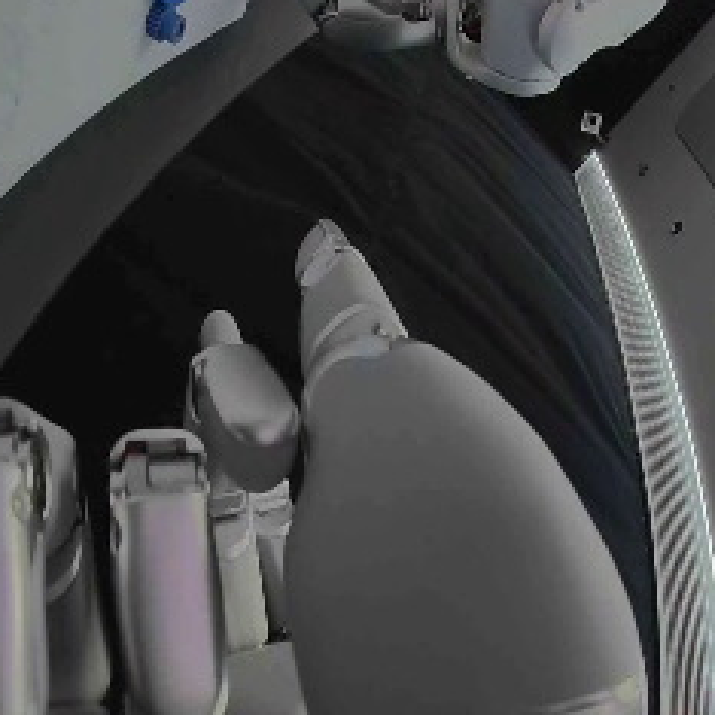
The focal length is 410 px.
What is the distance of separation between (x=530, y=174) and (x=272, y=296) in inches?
70.89

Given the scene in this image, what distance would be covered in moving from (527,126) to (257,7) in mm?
2605

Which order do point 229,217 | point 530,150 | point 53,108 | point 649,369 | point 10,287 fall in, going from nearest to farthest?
point 53,108 → point 10,287 → point 229,217 → point 649,369 → point 530,150

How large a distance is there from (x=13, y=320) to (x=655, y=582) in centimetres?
167.6

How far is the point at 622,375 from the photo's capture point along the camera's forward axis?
165.0 centimetres

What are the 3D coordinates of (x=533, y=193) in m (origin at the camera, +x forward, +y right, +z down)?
(1.851, 0.857, -0.646)

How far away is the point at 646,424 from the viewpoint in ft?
4.76

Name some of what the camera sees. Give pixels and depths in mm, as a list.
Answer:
- pale ribbed strip (661, 579): 1103 mm

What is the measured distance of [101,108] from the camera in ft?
0.68

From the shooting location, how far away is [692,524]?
1.10 m

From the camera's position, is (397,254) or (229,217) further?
(397,254)

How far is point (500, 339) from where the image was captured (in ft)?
3.46

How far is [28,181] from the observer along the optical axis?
18.2 cm

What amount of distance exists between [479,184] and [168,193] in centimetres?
114.8

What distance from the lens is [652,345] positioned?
159.3 centimetres

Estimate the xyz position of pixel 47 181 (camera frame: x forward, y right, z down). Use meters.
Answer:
(0.201, -0.188, -0.091)

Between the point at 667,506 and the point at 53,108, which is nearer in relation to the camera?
the point at 53,108

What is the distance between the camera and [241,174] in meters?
0.72
